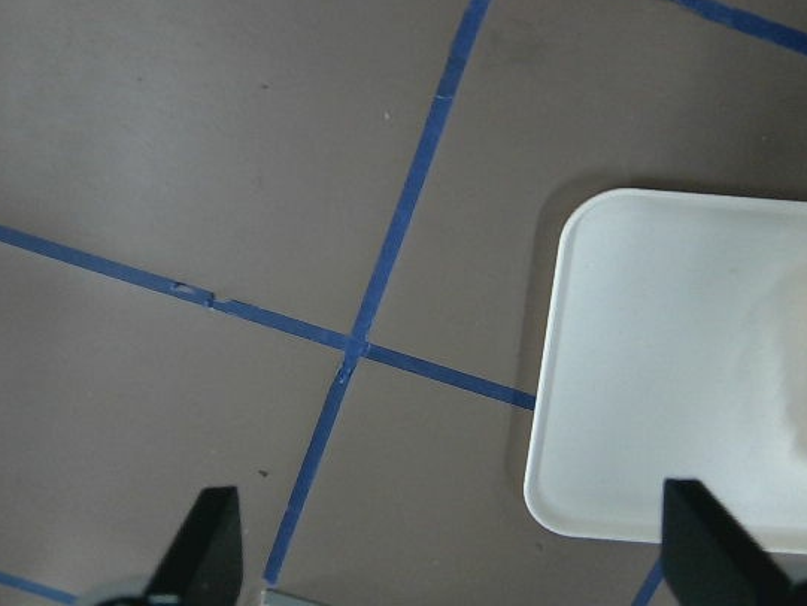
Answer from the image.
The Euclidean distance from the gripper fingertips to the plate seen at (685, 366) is 29.4 centimetres.
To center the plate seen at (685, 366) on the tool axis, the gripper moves 15.8 centimetres to the right and 3.9 centimetres down.
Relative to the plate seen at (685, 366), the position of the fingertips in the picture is lower.
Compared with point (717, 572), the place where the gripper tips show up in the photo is higher.
